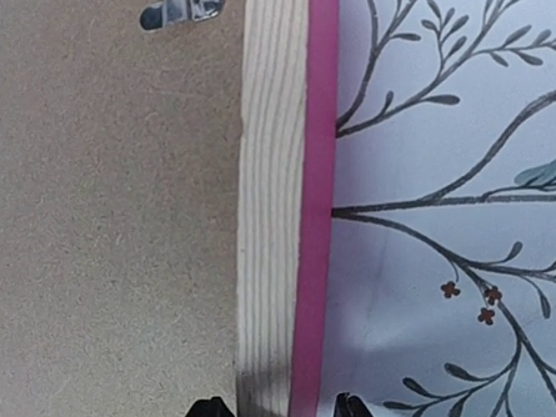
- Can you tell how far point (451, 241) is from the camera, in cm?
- 8.9 centimetres
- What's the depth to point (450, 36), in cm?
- 8.4 centimetres
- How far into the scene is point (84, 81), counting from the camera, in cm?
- 12.1 centimetres
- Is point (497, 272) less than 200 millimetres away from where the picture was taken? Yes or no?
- Yes
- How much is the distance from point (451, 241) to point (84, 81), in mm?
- 114 millimetres
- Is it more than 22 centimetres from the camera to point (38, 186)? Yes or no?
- No
